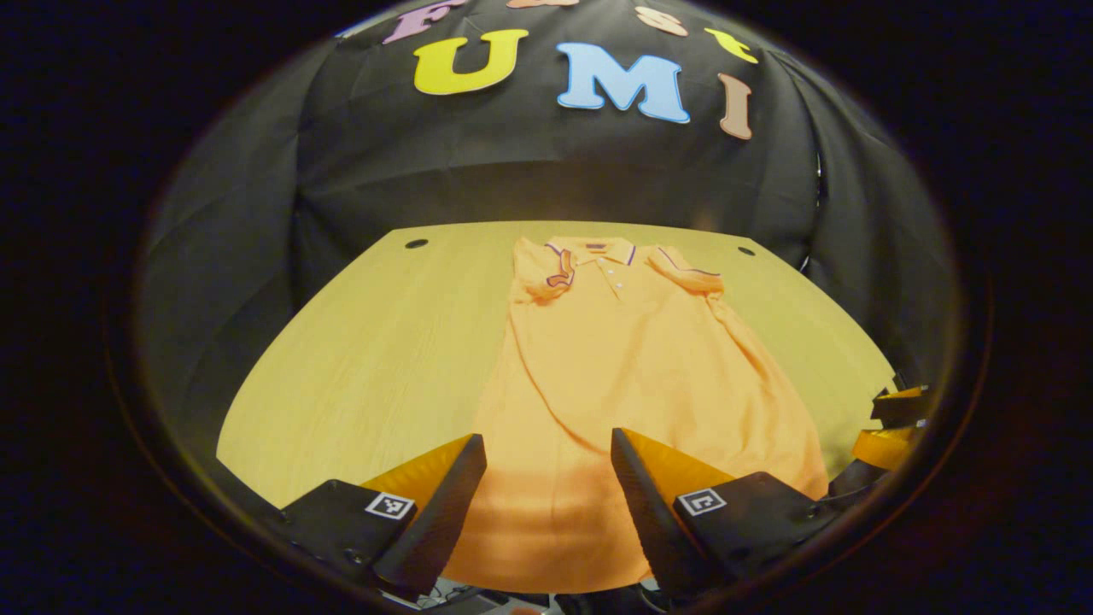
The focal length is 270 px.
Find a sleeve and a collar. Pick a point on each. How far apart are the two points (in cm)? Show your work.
Sleeve: at (536, 266), depth ≈ 44.3 cm
Collar: at (590, 248), depth ≈ 52.4 cm
Offset in the image plane ≈ 11.8 cm
Depth offset = 52.4 - 44.3 = 8.1 cm
Total distance = sqrt(offset in the image plane^2 + depth offset^2) = sqrt(11.8^2 + 8.1^2) = 14.3 cm
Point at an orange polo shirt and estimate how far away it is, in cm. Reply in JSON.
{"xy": [632, 353], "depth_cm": 29.6}
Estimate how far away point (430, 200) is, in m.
0.699
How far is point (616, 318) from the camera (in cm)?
35.1
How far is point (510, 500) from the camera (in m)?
0.164
